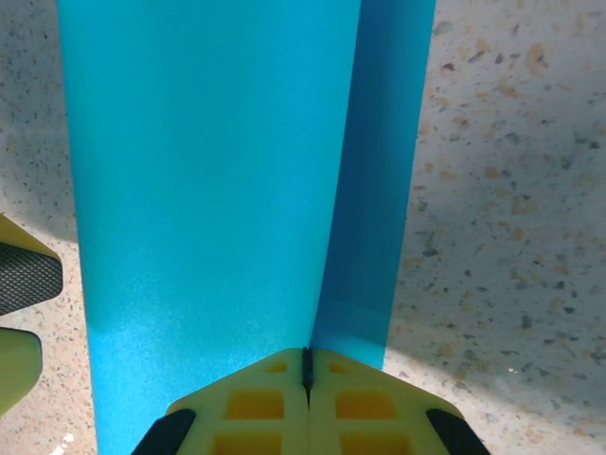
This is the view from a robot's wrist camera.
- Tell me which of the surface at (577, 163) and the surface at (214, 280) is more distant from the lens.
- The surface at (214, 280).
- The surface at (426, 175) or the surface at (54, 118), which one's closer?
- The surface at (426, 175).
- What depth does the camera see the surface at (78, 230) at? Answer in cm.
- 15.3 cm.
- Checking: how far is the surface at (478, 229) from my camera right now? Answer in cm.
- 8.5 cm.
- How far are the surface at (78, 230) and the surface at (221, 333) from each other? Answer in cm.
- 7.9 cm.
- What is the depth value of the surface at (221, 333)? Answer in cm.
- 12.6 cm.
